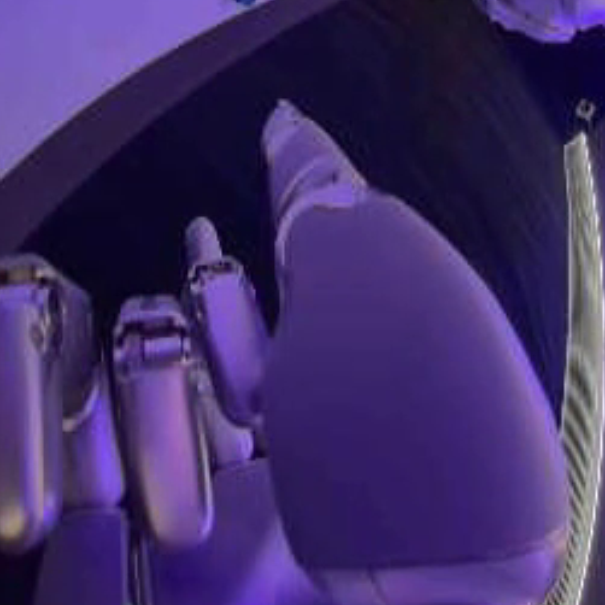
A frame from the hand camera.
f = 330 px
Between point column 112, row 10 and point column 102, row 56, the one lying at greater depth is point column 102, row 56.
Between point column 162, row 100 and point column 114, row 66, the one lying at greater depth is point column 162, row 100.
Between point column 259, row 25 and point column 54, row 128, the one lying at greater depth is point column 259, row 25.
Relative to the camera, point column 68, row 61 sits at a depth of 15 centimeters.
